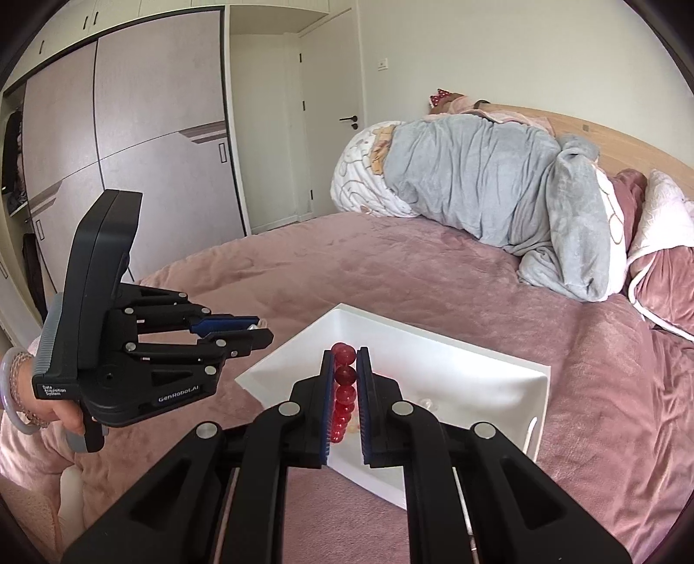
**Question:** Quick one: the spot at pixel [358, 281] or the spot at pixel [361, 333], which is farther out from the camera?
**Answer:** The farther one is the spot at pixel [358, 281].

**Question:** Could you estimate how far the spot at pixel [426, 241] is from the camera?
**Answer:** I'd estimate 30.5 in.

**Question:** Of the spot at pixel [239, 128] and the spot at pixel [421, 383], which one is farther from the camera?
**Answer:** That would be the spot at pixel [239, 128].

